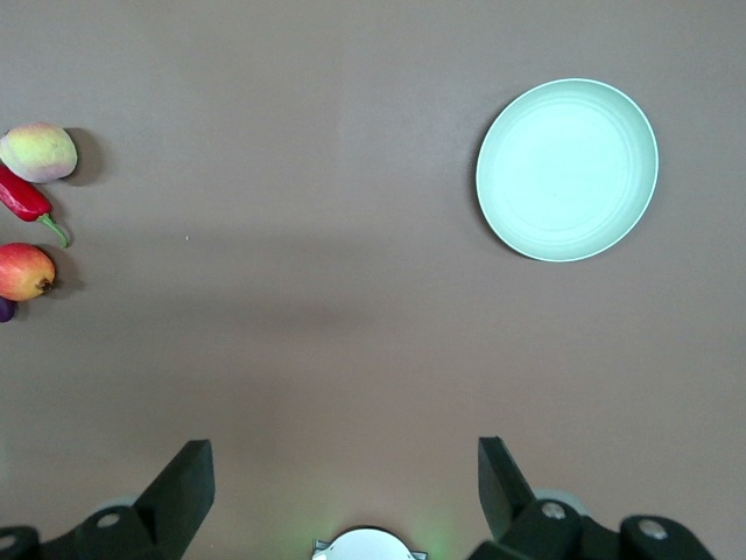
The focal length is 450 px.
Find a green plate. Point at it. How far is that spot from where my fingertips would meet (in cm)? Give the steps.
Where the fingertips would meet: at (346, 446), depth ≈ 16.4 cm
Green plate: at (568, 169), depth ≈ 58.4 cm
Ahead = object depth − fingertip depth = 58.4 − 16.4 = 42.0 cm
Right of the fingertips ≈ 26.1 cm
Down from the fingertips ≈ -20.5 cm
Straight-line distance = √(ahead² + right² + down²) = √(42.0² + 26.1² + (-20.5)²) = 53.5 cm
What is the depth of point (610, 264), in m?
0.609
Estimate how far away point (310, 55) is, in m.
0.573
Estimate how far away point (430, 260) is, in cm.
62.4
